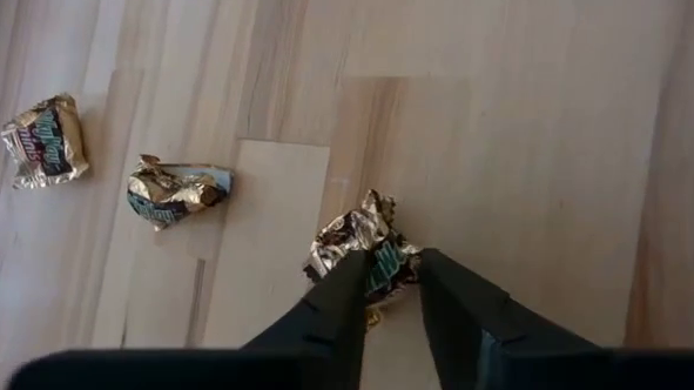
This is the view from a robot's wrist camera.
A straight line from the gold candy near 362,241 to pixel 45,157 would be 17.9 centimetres long.
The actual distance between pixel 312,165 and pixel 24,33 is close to 24.0 centimetres.
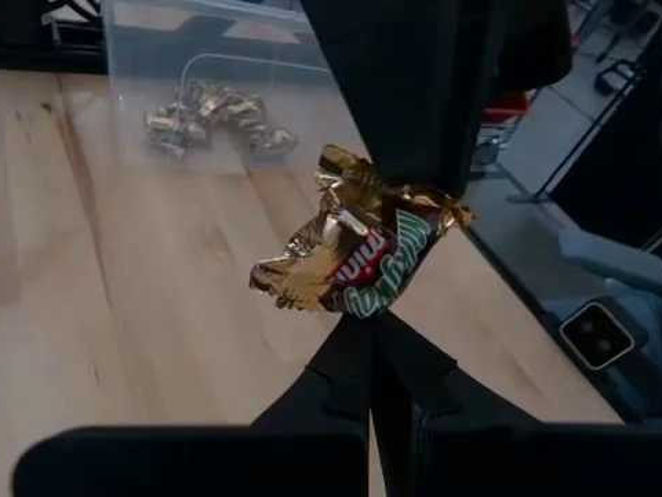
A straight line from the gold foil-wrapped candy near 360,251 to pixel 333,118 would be 32.7 centimetres long.
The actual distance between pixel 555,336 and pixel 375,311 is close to 34.8 centimetres.
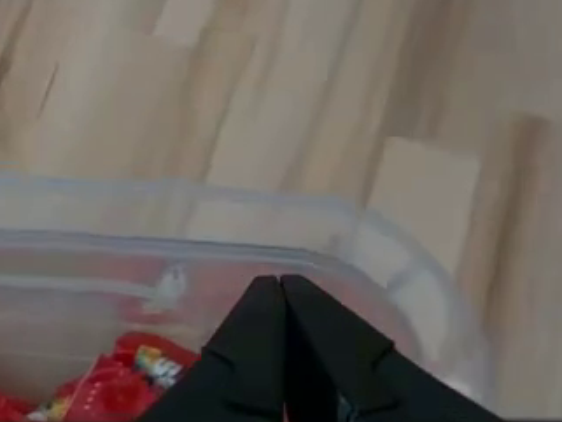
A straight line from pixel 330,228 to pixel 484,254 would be 6.4 centimetres long.
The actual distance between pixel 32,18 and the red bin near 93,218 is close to 10.9 centimetres.
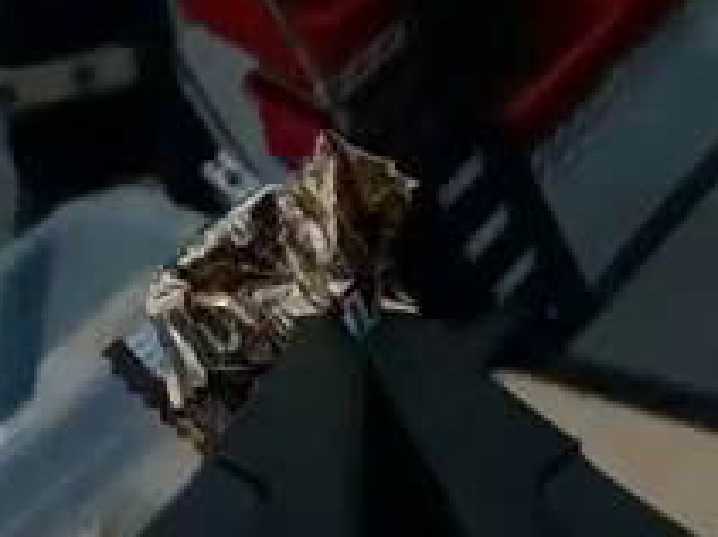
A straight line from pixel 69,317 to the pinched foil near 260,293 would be 53.1 centimetres long.
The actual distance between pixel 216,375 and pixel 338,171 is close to 2.4 centimetres.
